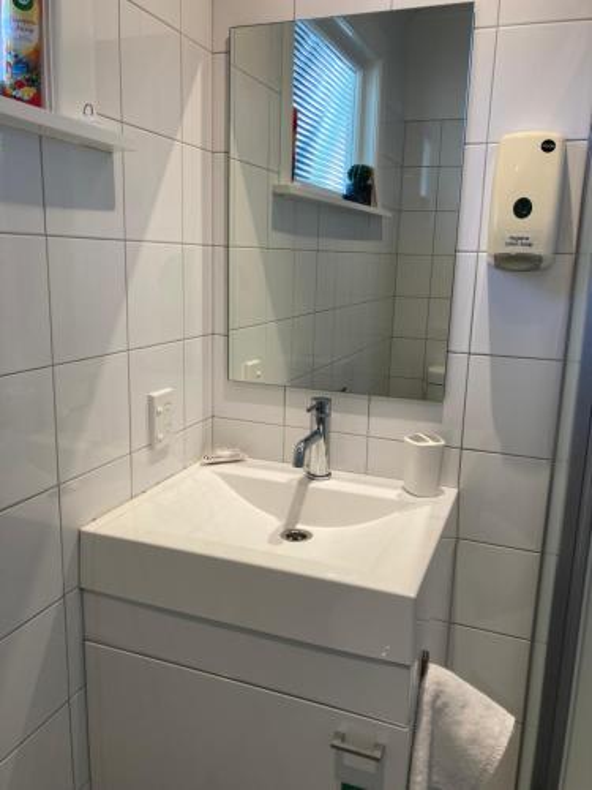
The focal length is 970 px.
Q: How far into the scene is the wall-mounted soap dispenser, counting from the camera? Roughly is fine.
A: Maybe 1.7 m.
Q: Where along the depth axis is the white sink basin, counting from the camera? Roughly is fine.
A: Roughly 1.5 m from the viewpoint.
Q: How long is the white sink basin, measured along its longest visible side? Roughly is fine.
A: I'd say 0.6 m.
Q: Could you tell me the width of the wall-mounted soap dispenser? Roughly is fine.
A: 0.1 m or so.
